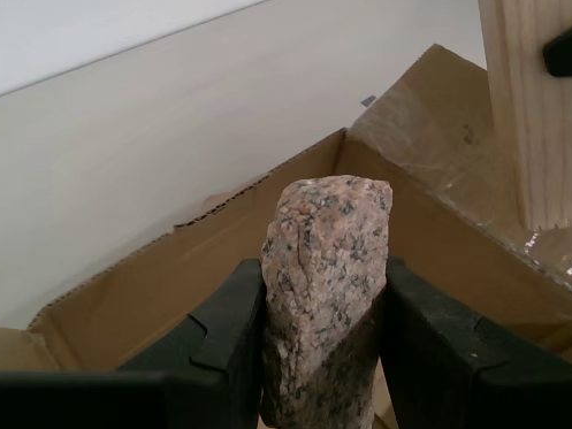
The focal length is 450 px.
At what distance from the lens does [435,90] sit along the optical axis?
0.272 m

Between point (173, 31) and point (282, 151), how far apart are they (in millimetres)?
216

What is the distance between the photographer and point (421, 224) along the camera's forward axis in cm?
29.6

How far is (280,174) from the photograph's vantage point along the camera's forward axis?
273 millimetres

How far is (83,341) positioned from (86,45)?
0.333 m

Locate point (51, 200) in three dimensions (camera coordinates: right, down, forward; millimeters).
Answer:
(-191, -11, 361)

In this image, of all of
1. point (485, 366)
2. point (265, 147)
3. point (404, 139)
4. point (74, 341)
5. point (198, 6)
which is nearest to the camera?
point (485, 366)

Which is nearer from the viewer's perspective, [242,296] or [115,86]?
[242,296]

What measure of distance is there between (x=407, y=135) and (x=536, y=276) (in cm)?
10.9

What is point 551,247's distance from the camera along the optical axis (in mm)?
248

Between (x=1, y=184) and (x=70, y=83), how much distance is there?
136mm

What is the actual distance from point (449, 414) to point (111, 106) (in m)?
0.437

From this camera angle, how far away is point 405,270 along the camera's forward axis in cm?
9.8

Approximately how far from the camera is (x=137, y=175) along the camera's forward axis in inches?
15.30

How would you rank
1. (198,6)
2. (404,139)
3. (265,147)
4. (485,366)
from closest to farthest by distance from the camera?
(485,366), (404,139), (265,147), (198,6)

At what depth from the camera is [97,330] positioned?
24.4 centimetres

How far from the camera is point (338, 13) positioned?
591 millimetres

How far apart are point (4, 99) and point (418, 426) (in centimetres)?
47.0

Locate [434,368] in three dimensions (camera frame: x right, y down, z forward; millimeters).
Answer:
(23, 24, 71)

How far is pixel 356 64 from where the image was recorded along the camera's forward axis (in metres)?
0.527

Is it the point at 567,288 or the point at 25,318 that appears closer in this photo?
the point at 567,288

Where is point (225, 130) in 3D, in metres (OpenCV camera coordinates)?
(-0.059, -0.082, 0.435)

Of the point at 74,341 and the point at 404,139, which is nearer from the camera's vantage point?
the point at 74,341
